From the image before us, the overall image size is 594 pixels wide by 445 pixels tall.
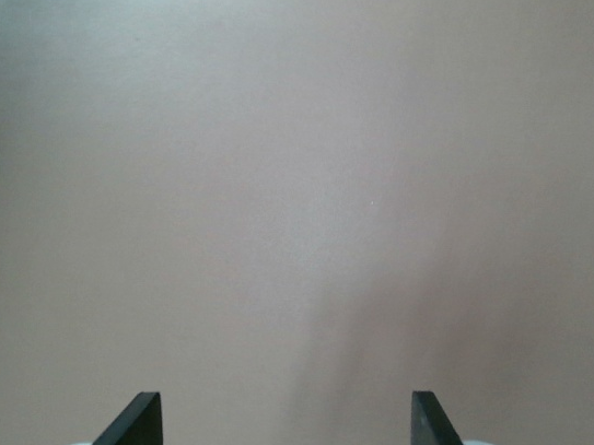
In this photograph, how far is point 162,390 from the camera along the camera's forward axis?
0.328 meters

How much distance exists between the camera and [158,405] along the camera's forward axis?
0.484 feet

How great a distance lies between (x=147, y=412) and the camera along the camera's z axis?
0.138m

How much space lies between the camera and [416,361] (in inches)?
12.20
